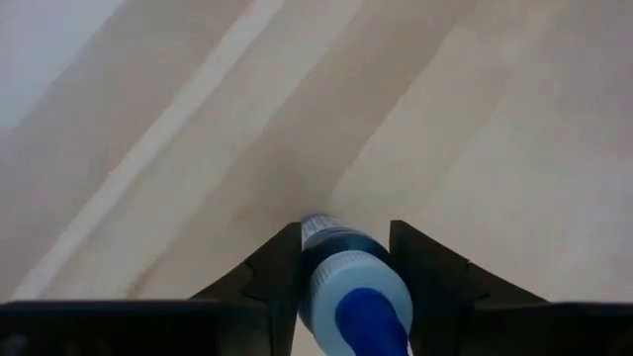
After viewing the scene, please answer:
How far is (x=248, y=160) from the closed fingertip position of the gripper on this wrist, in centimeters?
7.8

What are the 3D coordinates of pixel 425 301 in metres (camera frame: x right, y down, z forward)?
(0.026, 0.029, 0.077)

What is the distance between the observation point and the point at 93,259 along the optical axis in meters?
0.155

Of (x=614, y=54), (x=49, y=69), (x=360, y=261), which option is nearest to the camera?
(x=360, y=261)

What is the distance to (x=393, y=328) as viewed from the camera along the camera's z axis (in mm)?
63

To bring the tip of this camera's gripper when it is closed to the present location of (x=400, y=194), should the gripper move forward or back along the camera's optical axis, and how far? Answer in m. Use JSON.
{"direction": "forward", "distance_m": 0.068}

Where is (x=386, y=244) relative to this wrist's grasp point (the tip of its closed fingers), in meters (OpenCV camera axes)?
(0.027, 0.016, 0.067)

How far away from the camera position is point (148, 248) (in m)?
0.158

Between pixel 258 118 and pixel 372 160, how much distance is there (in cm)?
6.5

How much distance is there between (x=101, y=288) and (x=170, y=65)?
0.115 metres

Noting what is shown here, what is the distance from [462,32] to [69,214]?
0.228 metres

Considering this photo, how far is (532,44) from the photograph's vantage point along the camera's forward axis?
0.618ft

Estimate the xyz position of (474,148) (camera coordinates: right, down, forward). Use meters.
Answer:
(0.089, -0.019, 0.183)

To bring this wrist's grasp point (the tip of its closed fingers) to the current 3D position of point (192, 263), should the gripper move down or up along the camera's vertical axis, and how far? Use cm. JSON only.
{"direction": "down", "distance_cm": 2.3}

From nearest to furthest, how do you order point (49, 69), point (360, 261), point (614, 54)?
point (360, 261) → point (49, 69) → point (614, 54)

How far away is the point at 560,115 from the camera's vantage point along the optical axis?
0.192 m

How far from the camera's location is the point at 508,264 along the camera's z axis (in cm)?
18.7

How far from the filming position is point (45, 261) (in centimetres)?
15.1

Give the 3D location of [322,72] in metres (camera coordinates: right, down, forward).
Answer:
(0.002, -0.058, 0.170)

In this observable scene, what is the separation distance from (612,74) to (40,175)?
1.065 feet

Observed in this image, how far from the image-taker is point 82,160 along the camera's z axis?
6.04 inches

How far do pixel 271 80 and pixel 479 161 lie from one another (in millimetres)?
125

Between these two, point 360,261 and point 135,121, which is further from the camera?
point 135,121

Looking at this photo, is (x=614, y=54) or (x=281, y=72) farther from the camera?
(x=614, y=54)

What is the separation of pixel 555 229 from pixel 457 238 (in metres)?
0.065

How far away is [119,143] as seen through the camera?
15.6 cm

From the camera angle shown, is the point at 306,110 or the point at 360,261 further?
the point at 306,110
